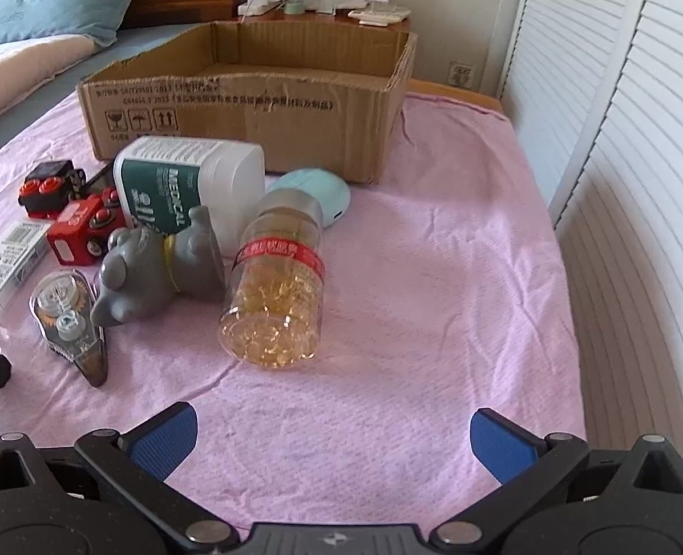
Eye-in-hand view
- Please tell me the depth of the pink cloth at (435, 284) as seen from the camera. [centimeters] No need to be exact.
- 25cm
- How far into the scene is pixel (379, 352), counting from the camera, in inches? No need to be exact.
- 8in
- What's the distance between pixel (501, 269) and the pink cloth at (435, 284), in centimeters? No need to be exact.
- 5cm
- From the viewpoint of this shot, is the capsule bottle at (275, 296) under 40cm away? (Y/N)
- Y
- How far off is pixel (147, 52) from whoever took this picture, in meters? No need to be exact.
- 0.35m
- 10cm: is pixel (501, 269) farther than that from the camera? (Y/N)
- Y
